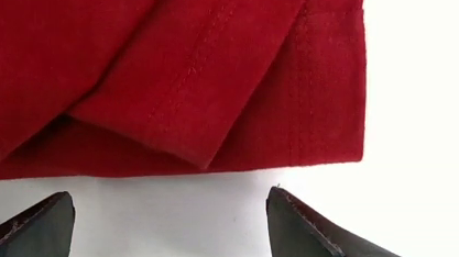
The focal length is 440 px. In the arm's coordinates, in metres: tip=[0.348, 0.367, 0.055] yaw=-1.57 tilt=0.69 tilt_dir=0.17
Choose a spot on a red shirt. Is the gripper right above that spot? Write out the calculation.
Red shirt: pixel (51, 10)
Where the gripper would land: (180, 180)
Gap right in the image ~ -0.035 m
Gap up in the image ~ 0.063 m
Image right, in the arm's axes = (cos(yaw), sin(yaw)) = (cos(-1.57), sin(-1.57)) = (0.001, -1.000)
Image up, in the arm's axes = (-sin(yaw), cos(yaw)) = (1.000, 0.001)
Move = gap right * image right + gap up * image up = -0.035 * (0.001, -1.000) + 0.063 * (1.000, 0.001) = (0.063, 0.035) m
Target = tip + move = (0.348, 0.367) + (0.063, 0.035) = (0.411, 0.402) m
Distance to move = sqrt(0.063**2 + 0.035**2) = 0.072 m
Lined up (within 0.02 m)? 0.072 >= 0.02, so no
